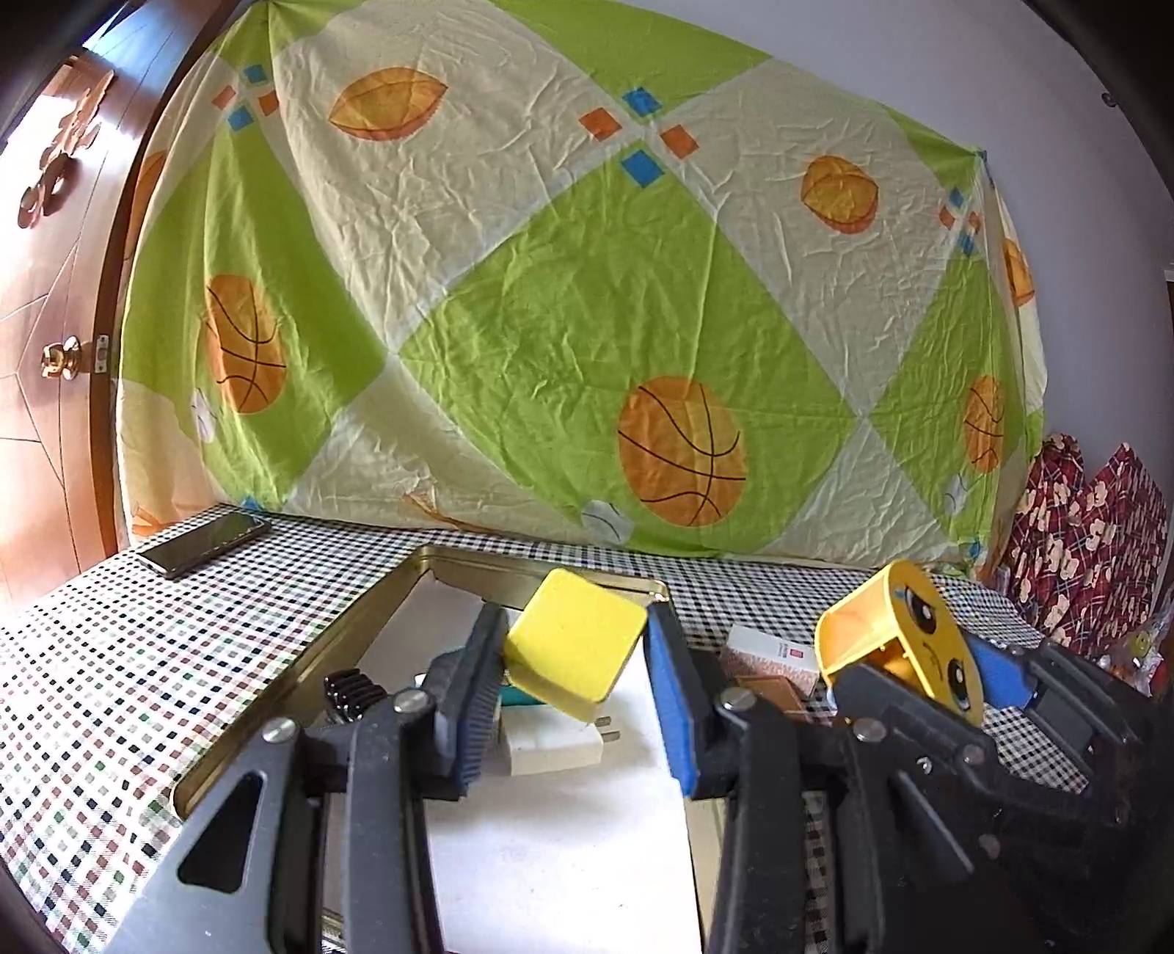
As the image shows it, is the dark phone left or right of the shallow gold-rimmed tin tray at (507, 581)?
left
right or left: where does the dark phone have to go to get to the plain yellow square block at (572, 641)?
right
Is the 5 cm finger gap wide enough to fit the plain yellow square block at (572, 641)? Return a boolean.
true
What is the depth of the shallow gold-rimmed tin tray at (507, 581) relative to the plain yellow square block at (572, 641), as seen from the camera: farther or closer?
farther
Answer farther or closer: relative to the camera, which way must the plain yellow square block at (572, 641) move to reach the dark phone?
farther
